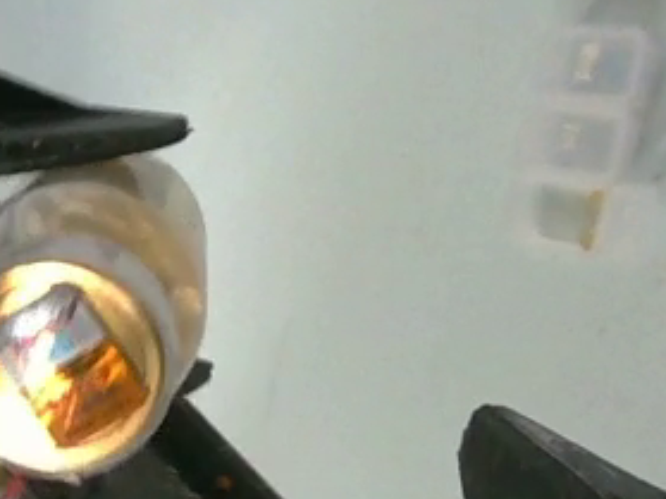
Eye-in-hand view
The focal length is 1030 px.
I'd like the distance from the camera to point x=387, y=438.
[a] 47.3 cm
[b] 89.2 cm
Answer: a
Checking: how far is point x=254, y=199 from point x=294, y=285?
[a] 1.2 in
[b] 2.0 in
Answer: b
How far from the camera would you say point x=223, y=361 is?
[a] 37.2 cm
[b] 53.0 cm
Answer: b
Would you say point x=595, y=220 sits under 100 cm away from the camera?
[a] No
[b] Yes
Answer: b
